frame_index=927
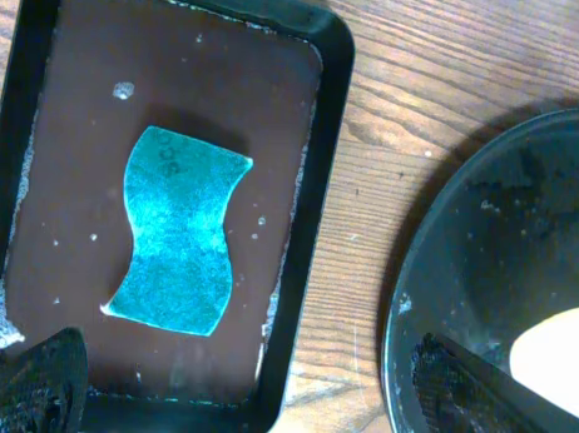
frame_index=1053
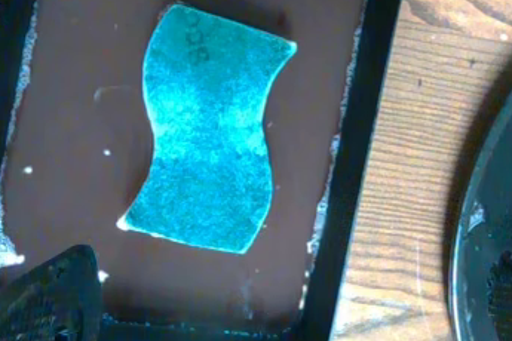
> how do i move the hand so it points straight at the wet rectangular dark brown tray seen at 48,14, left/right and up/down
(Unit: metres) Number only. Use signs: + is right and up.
-0.128, 0.004
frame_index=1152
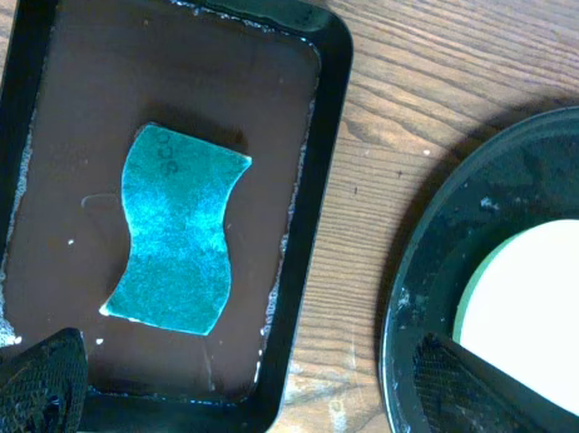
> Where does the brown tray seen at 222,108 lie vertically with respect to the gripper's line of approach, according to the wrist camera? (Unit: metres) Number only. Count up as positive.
0.013
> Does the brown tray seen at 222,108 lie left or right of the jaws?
left
